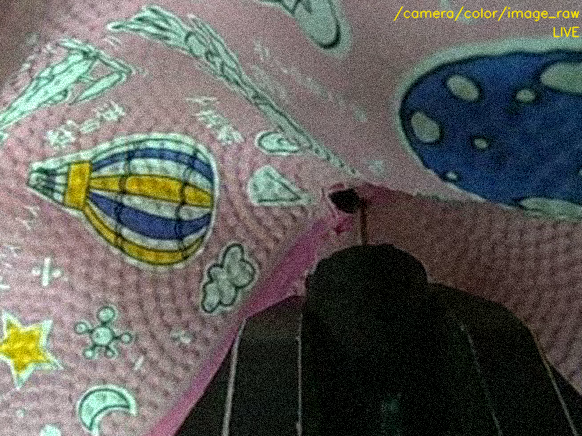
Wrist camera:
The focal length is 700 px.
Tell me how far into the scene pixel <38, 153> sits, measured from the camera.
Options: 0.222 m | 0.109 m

0.109 m

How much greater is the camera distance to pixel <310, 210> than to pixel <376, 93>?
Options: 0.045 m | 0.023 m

0.045 m

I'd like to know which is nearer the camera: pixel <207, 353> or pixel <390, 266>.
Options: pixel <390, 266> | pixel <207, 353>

pixel <390, 266>

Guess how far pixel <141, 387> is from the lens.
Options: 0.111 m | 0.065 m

0.111 m

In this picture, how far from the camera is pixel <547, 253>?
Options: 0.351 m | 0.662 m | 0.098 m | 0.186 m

0.098 m

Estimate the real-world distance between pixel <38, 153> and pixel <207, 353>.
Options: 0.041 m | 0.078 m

0.041 m

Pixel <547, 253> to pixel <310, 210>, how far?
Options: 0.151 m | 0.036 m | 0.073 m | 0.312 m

0.036 m

